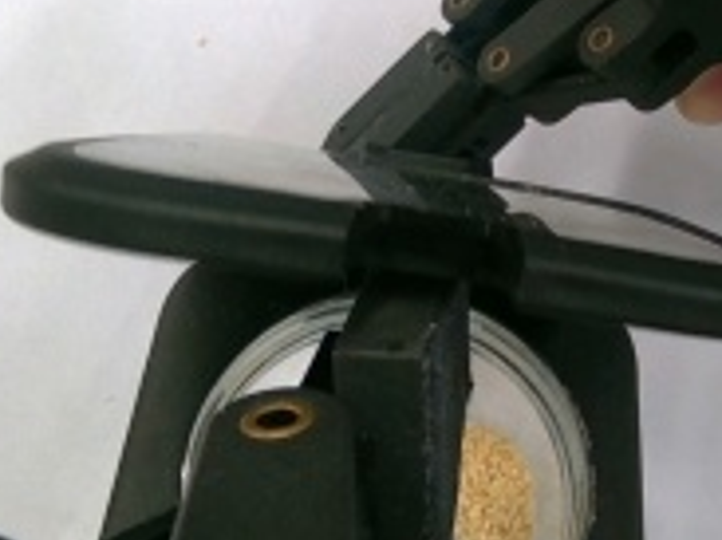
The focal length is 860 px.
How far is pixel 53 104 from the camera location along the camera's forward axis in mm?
255

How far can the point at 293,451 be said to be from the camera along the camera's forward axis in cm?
7.0

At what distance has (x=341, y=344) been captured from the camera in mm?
76

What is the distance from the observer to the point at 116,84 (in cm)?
25.9

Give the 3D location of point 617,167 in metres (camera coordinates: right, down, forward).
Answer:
(0.078, -0.031, 0.250)

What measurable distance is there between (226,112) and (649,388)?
0.465ft

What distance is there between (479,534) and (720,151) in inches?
7.42

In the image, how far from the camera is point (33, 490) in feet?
0.668

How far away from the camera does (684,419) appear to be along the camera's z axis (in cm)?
21.3

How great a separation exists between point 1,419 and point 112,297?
0.037 metres

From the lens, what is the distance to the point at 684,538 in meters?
0.198

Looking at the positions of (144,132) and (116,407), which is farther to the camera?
(144,132)

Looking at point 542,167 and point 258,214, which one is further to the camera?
point 542,167

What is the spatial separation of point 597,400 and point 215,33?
0.188 meters

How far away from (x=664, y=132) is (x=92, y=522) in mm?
190

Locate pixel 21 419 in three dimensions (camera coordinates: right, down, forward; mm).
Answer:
(-75, 34, 212)

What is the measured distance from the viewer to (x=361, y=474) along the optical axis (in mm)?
76

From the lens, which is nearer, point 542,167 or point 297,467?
point 297,467

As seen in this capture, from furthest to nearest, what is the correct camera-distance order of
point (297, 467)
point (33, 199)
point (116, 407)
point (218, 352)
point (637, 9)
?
point (116, 407) > point (637, 9) > point (218, 352) > point (33, 199) > point (297, 467)

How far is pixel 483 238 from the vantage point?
0.280ft

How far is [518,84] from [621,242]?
0.084 m

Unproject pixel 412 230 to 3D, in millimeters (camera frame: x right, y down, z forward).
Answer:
(5, -4, 84)

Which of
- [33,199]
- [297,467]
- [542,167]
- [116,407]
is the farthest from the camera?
[542,167]
